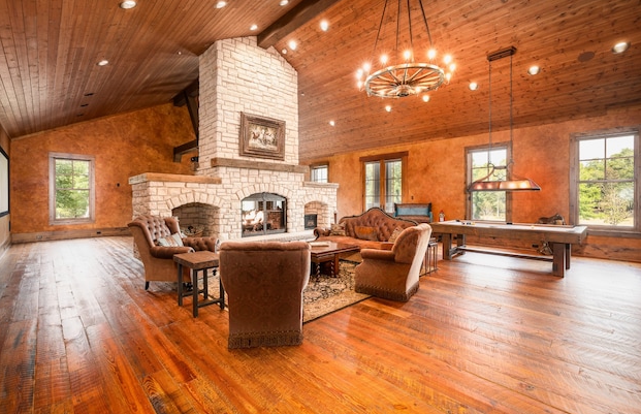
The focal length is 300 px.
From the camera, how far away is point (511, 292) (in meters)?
3.82

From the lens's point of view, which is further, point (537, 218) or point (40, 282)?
point (537, 218)

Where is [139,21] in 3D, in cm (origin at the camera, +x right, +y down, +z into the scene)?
(-235, -242, 390)

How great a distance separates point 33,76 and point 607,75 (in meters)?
9.14

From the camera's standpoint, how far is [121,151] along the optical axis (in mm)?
9680

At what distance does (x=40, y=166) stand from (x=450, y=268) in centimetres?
1080

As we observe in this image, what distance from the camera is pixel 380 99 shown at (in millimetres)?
7300

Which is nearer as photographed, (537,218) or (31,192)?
(537,218)

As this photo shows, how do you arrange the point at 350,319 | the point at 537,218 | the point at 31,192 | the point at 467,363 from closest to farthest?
the point at 467,363 → the point at 350,319 → the point at 537,218 → the point at 31,192

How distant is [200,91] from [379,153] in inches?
212

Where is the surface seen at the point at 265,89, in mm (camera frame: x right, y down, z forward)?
(-1255, -2705, 6889)

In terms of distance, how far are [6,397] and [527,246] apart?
8.29 m

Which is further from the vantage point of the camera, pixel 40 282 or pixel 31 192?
pixel 31 192

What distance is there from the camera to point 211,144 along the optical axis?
250 inches

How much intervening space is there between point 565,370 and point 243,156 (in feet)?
19.8

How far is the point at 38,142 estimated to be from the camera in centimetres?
838

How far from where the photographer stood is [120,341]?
2527mm

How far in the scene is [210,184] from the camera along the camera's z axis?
20.0 ft

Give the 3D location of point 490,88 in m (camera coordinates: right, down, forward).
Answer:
(3.40, -2.37, 6.00)

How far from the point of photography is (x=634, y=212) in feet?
18.8

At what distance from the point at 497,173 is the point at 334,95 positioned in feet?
14.6

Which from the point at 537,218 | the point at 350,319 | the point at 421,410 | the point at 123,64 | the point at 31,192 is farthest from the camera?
the point at 31,192

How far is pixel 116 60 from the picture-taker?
4.88 m
